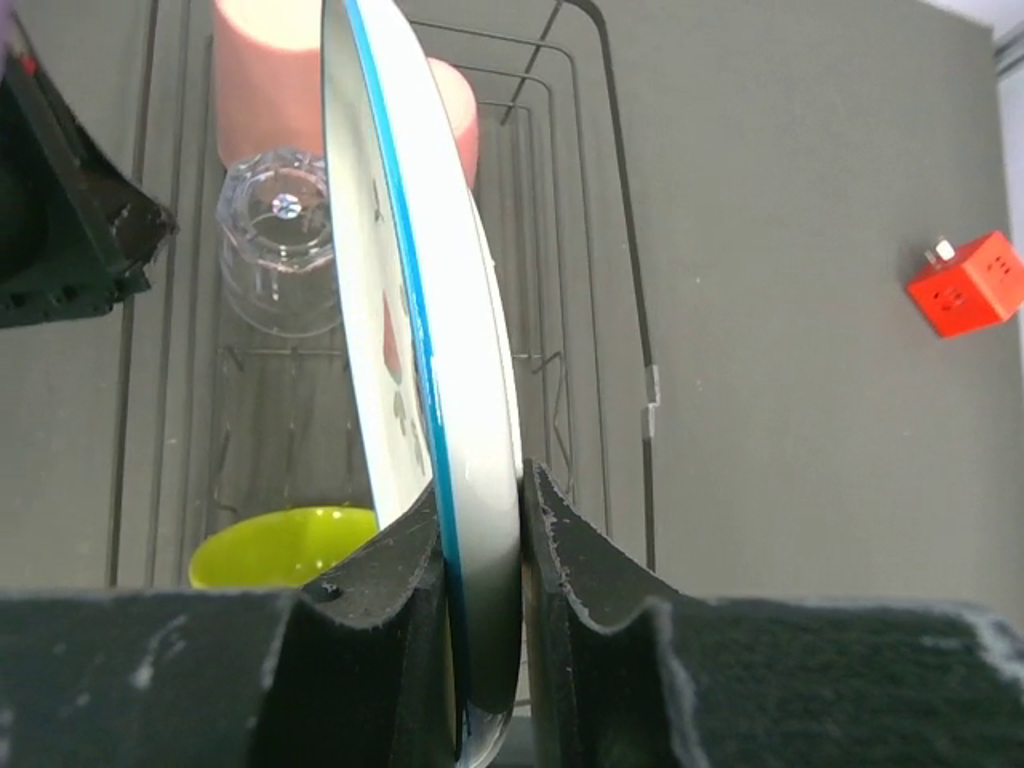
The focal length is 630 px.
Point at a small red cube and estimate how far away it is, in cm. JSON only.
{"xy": [968, 292], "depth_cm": 51.7}
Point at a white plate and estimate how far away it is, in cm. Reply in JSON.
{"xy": [410, 240], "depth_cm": 9.2}
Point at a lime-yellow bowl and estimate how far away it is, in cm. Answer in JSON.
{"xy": [285, 548], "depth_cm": 34.5}
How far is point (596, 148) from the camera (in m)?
0.501
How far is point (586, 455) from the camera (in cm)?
44.6
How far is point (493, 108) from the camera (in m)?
0.483
